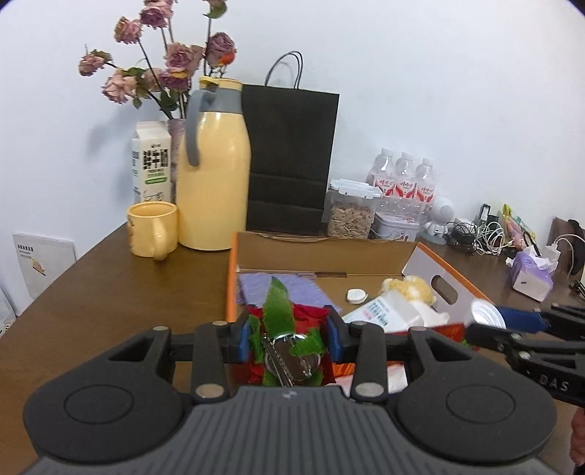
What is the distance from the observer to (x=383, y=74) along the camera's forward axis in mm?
596

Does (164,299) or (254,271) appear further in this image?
(254,271)

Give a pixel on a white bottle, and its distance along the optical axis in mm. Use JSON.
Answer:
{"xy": [384, 312], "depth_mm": 270}

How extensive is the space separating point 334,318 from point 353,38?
0.73 meters

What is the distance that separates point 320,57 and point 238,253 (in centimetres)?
53.9

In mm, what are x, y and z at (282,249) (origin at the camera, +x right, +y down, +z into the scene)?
(-14, 8, 430)

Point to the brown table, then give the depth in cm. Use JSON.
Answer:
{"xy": [110, 292], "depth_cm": 33.1}

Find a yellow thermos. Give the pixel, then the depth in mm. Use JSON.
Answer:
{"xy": [214, 182], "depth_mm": 449}

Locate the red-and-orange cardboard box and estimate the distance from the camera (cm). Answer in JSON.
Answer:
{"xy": [231, 284], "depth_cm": 27.0}

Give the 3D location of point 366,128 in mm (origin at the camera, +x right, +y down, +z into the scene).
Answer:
(200, -306, 656)

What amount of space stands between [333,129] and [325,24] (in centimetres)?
32.8

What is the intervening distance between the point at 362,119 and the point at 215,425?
0.73m

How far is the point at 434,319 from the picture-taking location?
28.6cm

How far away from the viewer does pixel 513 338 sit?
13.8cm

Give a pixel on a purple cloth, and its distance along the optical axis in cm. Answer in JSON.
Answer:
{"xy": [303, 290], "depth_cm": 35.4}

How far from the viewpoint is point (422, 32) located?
53.5 centimetres

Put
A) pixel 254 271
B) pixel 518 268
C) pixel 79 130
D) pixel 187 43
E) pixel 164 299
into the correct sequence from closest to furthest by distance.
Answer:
pixel 164 299 < pixel 254 271 < pixel 518 268 < pixel 187 43 < pixel 79 130

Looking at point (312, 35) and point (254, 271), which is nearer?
point (254, 271)

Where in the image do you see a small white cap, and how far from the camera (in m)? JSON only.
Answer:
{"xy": [356, 295], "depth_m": 0.392}

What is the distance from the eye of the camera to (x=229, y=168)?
45.4 centimetres

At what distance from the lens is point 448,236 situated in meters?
0.74

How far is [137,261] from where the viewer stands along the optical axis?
41.9 centimetres

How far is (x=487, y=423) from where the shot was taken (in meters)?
0.04
